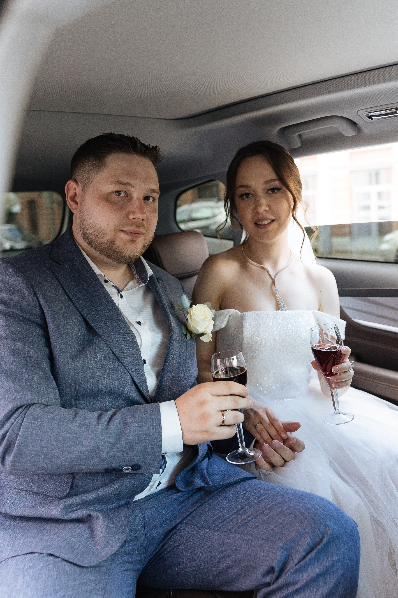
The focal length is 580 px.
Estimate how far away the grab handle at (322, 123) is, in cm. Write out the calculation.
Edge pixels: (284, 138), (355, 122)
Real size ≈ 18.2 cm
Apparent size = √((355 - 284)² + (138 - 122)²) = 73 px
Distance from the camera = focal length × real size / apparent size = 580 × 18.2 / 73 = 144.6 cm
